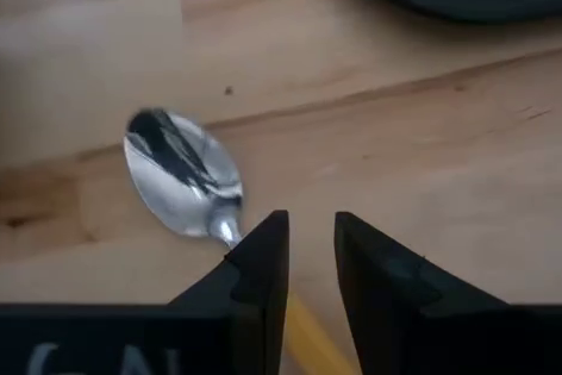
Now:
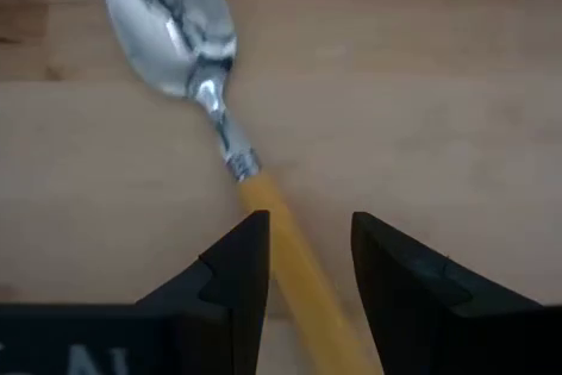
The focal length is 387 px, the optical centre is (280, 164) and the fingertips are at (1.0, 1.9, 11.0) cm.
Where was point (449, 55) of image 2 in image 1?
[428, 151]
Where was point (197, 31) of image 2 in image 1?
[208, 178]
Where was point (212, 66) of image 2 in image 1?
[226, 203]
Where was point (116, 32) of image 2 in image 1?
[139, 191]
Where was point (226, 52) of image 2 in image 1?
[236, 191]
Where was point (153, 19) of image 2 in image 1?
[171, 177]
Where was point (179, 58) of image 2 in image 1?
[197, 202]
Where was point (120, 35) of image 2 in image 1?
[144, 193]
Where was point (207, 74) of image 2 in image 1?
[223, 212]
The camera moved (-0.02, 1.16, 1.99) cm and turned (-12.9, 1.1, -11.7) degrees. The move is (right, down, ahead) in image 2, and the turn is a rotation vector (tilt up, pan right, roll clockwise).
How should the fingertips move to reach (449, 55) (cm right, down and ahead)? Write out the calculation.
In image 1: (428, 151)
Lens distortion: small
Corrected for the turn = (428, 151) rotated by (12.9, -1.1, 11.7) degrees = (432, 93)
Shift in y = 93 − 55 = 38 px
Pixels from centre = 93 − 164 = -71 px
Depth = (focal length × move down − pixels from centre × move ahead) ÷ shift = (387 × 1.16 − (-71) × 1.99) ÷ 38 = (448.92 − (-141.29)) ÷ 38 = 590.21 ÷ 38 = 15.5 cm
Right of the camera = (x − centre x) × depth ÷ focal length = (449 − 280) × 15.5 ÷ 387 = 6.8 cm
Down from the camera = (y − centre y) × depth ÷ focal length = (55 − 164) × 15.5 ÷ 387 = -4.4 cm
From the fingertips = (right, down, depth) − fingertips = (6.8, -4.4, 15.5) − (1.0, 1.9, 11.0) = (5.8, -6.3, 4.5) cm
Would the fingertips close on that exact spot? no
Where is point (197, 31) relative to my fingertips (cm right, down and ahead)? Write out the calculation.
In image 1: (208, 178)
Lens distortion: small
Corrected for the turn = (208, 178) rotated by (12.9, -1.1, 11.7) degrees = (206, 74)
Shift in y = 74 − 31 = 43 px
Pixels from centre = 74 − 164 = -90 px
Depth = (focal length × move down − pixels from centre × move ahead) ÷ shift = (387 × 1.16 − (-90) × 1.99) ÷ 43 = (448.92 − (-179.1)) ÷ 43 = 628.02 ÷ 43 = 14.6 cm
Right of the camera = (x − centre x) × depth ÷ focal length = (197 − 280) × 14.6 ÷ 387 = -3.1 cm
Down from the camera = (y − centre y) × depth ÷ focal length = (31 − 164) × 14.6 ÷ 387 = -5.0 cm
From the fingertips = (right, down, depth) − fingertips = (-3.1, -5.0, 14.6) − (1.0, 1.9, 11.0) = (-4.1, -6.9, 3.6) cm
Would the fingertips close on that exact spot? no
